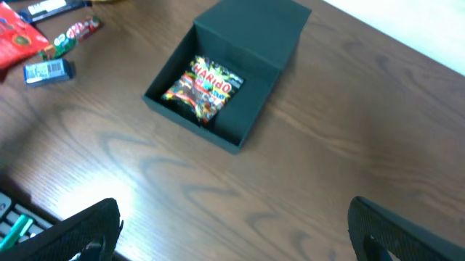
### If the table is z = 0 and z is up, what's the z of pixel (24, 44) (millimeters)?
About 19 millimeters

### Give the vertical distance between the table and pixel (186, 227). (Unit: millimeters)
About 0 millimeters

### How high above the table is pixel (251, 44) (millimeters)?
About 69 millimeters

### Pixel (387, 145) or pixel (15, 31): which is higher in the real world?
Pixel (15, 31)

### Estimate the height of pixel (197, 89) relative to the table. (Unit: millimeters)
About 18 millimeters

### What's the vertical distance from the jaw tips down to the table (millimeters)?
About 380 millimeters

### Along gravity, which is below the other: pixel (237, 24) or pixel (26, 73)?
Pixel (26, 73)

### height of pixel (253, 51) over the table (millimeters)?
About 75 millimeters

